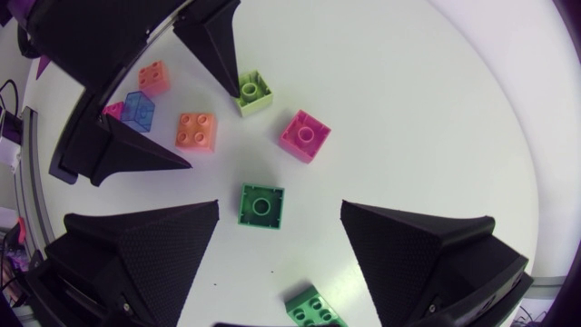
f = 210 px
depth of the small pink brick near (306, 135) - 17.2 centimetres.
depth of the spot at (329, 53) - 21.8 centimetres.
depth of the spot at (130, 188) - 16.1 centimetres.
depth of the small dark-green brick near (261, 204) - 15.2 centimetres.
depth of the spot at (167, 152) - 13.0 centimetres.
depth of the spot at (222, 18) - 10.1 centimetres.
